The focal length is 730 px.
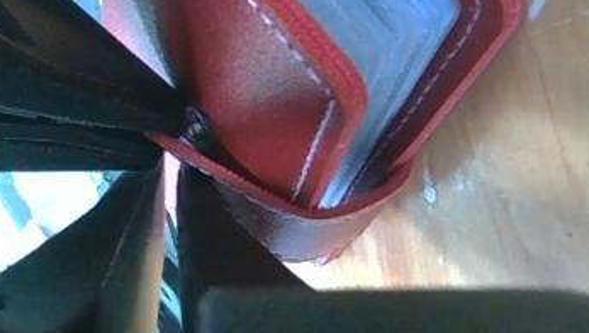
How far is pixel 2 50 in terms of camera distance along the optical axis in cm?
8.6

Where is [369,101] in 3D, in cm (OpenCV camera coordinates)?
(0.9, -0.8, 9.4)

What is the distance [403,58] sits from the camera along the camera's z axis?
9.3 centimetres

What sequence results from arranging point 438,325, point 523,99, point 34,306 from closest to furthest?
point 438,325 < point 34,306 < point 523,99

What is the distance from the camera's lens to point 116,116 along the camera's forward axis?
0.359ft

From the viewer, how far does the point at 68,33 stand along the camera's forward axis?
0.11 metres

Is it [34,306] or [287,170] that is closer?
[34,306]

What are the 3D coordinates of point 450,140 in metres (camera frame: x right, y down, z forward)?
(0.024, -0.004, 0.117)

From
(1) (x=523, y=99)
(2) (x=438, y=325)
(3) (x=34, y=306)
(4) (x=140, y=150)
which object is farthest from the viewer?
(4) (x=140, y=150)

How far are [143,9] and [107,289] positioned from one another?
5.5 centimetres

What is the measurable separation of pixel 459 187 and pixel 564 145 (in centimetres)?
2.6

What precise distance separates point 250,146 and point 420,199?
0.04m

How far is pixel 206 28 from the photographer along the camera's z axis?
3.98 inches

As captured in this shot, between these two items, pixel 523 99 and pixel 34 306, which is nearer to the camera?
pixel 34 306

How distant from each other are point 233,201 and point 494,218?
0.133 feet

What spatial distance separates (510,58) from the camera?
0.10 metres

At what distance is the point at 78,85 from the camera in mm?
100

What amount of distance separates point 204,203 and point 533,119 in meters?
0.05

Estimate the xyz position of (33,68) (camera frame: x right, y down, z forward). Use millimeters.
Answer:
(-34, -13, 91)

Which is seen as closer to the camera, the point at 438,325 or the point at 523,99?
the point at 438,325

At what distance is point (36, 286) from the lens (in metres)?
0.08

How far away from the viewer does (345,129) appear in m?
0.09

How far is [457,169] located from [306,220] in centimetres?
2.6
